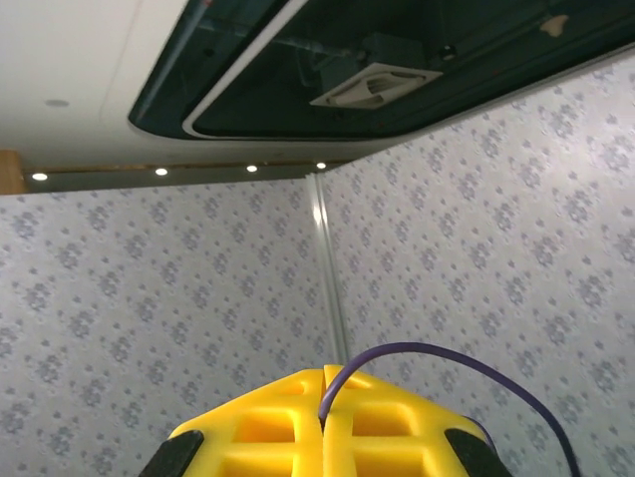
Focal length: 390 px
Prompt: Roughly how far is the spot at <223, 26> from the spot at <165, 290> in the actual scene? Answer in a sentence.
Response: In the real scene, the spot at <223, 26> and the spot at <165, 290> are separated by 2.42 m, point to point.

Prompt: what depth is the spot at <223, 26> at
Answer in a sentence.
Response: The spot at <223, 26> appears at a camera distance of 2.65 m.

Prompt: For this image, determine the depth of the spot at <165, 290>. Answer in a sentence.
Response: The camera is separated from the spot at <165, 290> by 0.82 m.

